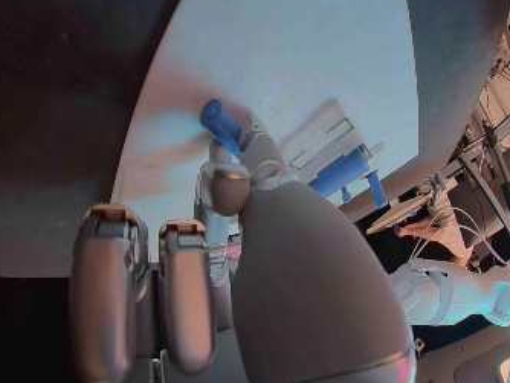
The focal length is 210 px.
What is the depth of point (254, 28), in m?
0.080
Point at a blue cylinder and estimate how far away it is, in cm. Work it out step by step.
Location: (216, 116)
Endpoints: (205, 105), (237, 142)
Size in pixels = √((237 − 205)² + (142 − 105)²) = 49 px
True size ≈ 2.6 cm
Distance = focal length × true size ÷ size in pixels = 210 × 2.6 ÷ 49 = 11.1 cm
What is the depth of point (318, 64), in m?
0.107
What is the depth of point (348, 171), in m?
0.170
